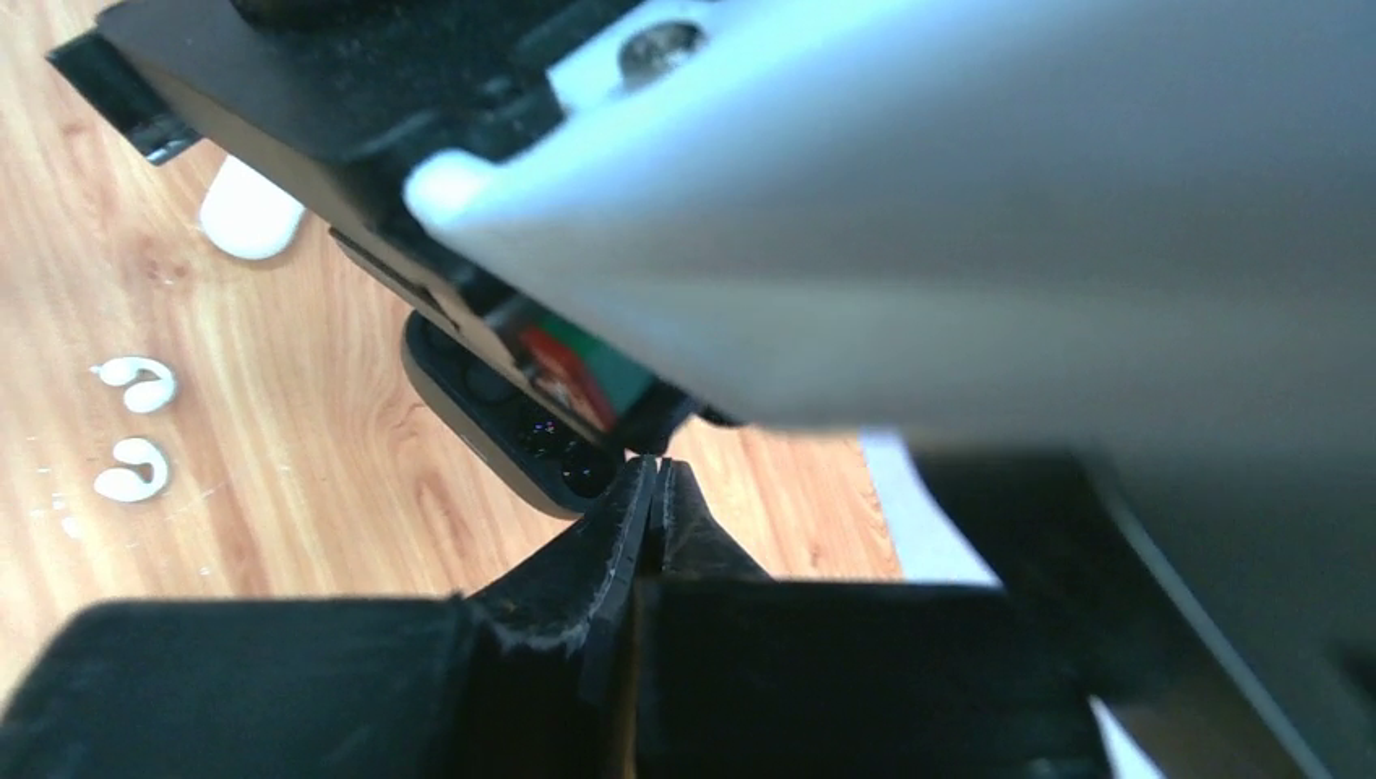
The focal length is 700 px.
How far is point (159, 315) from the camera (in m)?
0.332
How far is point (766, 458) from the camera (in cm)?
52.7
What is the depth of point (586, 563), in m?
0.085
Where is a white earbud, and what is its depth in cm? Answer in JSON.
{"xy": [122, 486], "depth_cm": 30.7}
